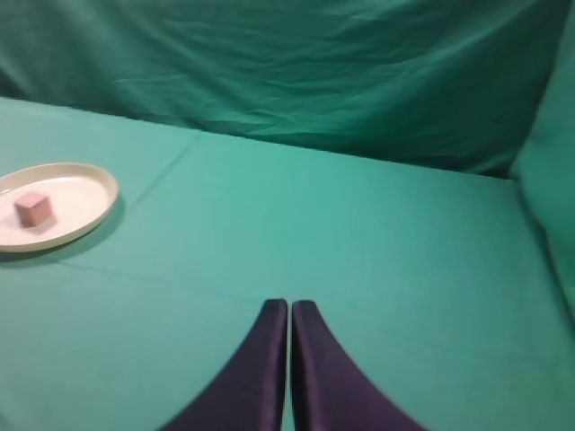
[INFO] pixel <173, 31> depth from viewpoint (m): 0.74
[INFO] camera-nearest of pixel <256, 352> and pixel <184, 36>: pixel <256, 352>
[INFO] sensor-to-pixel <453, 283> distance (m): 0.49
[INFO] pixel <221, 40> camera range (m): 0.72
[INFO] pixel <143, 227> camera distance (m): 0.57
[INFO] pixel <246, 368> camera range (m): 0.08
